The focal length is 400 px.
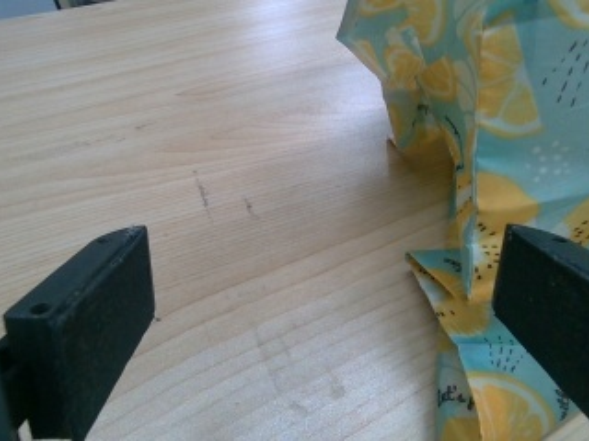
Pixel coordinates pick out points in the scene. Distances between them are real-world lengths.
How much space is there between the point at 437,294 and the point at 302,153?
4.45 inches

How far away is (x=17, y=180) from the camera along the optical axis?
0.717 feet

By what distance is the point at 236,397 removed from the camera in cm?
15.0

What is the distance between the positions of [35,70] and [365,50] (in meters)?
0.253

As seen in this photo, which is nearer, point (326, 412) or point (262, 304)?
point (326, 412)

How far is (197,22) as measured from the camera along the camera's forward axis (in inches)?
13.60

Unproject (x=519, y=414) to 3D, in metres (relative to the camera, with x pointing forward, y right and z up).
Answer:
(0.135, 0.075, -0.065)

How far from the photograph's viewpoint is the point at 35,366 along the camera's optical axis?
0.059 meters

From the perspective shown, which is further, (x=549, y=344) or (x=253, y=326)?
(x=253, y=326)

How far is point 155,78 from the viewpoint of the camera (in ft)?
0.948

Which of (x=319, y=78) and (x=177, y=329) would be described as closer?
(x=177, y=329)

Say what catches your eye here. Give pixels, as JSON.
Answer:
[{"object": "cloth", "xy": [532, 118]}]

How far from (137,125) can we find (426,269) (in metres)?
0.195

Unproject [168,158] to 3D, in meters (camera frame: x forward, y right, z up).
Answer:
(0.233, -0.075, 0.037)

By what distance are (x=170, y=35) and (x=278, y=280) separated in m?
0.255

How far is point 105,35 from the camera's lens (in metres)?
0.329

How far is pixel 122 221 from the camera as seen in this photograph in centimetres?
20.2

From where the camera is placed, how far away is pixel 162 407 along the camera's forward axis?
0.146 meters
